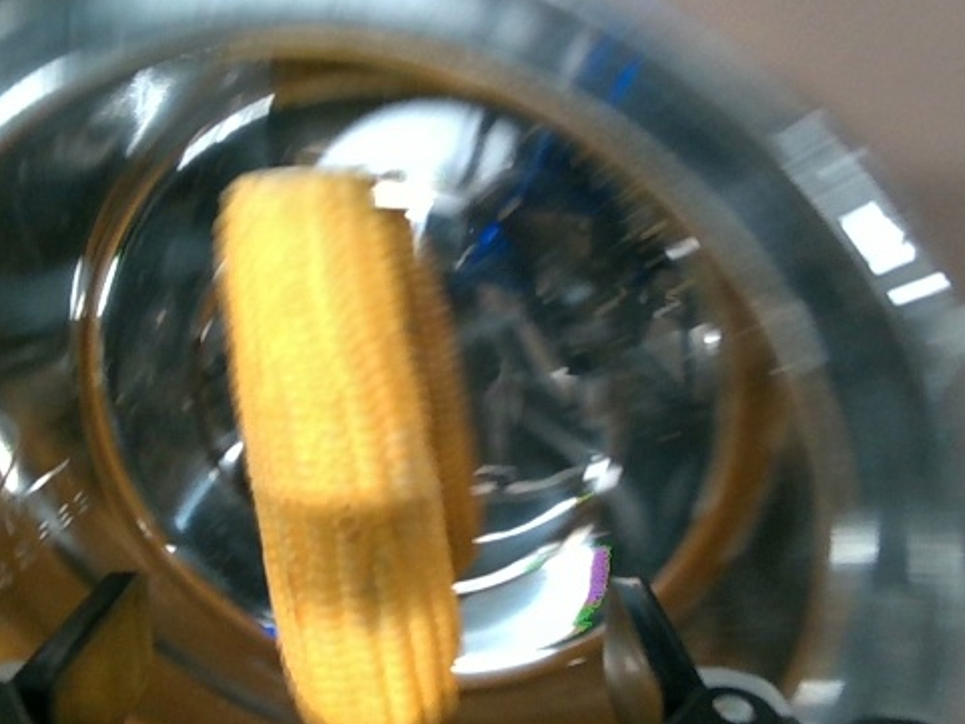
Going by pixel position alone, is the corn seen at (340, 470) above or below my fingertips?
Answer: In the picture, the corn seen at (340, 470) is above the fingertips.
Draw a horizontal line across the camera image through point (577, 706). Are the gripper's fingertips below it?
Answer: No.
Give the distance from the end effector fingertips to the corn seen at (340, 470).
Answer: About 0.029 m straight-line.
